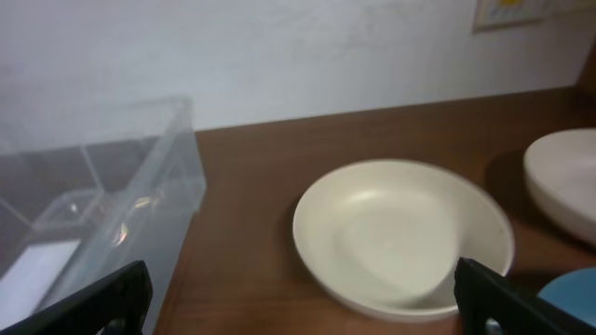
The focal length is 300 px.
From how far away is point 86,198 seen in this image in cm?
47.4

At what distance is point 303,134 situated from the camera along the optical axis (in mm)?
569

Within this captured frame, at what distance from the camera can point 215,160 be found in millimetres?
529

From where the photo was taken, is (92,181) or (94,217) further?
(92,181)

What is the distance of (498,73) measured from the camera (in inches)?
22.95

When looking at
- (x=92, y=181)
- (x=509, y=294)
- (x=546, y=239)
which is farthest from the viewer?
(x=92, y=181)

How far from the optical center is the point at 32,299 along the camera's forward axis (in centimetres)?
32.8

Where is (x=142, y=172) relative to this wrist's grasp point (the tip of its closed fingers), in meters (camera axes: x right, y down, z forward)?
(-0.134, -0.030, 0.170)

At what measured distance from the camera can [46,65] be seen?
22.21 inches

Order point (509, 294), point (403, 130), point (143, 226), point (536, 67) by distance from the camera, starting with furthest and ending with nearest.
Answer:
point (536, 67)
point (403, 130)
point (143, 226)
point (509, 294)

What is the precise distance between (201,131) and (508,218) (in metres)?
0.546

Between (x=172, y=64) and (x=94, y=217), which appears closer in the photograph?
(x=94, y=217)

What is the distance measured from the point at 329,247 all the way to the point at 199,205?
0.200 meters

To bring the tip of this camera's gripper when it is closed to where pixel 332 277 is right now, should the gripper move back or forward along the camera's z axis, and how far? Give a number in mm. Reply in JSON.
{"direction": "forward", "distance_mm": 209}

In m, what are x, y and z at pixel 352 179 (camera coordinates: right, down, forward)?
(0.072, 0.016, 0.382)

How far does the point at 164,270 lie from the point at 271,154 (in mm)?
260

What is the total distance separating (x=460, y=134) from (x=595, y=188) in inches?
7.20

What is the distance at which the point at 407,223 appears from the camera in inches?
13.97

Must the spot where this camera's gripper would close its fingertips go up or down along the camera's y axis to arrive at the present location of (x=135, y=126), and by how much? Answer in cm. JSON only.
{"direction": "up", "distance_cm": 9.2}

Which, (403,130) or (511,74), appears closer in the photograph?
(403,130)

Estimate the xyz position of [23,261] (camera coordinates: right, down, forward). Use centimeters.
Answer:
(-34.2, 11.9, 37.7)

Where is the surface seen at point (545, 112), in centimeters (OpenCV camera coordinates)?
(44.6, -9.7, 53.4)

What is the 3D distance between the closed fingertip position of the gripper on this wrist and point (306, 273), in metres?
0.236

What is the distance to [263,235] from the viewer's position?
1.208 ft

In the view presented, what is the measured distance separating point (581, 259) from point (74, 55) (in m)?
0.794

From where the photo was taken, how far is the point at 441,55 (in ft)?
1.846

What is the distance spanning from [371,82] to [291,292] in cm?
43.8
